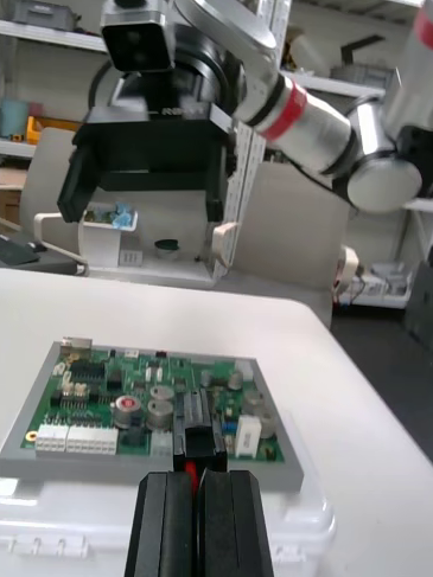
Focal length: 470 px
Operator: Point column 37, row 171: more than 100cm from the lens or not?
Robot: yes
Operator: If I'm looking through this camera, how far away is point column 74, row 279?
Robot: approx. 104.1cm
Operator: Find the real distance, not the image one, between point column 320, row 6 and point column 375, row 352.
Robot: approx. 218.7cm
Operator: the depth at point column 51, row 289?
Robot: approx. 96.0cm
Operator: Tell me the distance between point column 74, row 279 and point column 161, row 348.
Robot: approx. 36.6cm
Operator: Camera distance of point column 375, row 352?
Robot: approx. 269.5cm
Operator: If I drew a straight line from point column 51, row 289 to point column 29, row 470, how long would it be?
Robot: approx. 71.3cm
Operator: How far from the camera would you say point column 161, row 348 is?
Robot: approx. 78.3cm
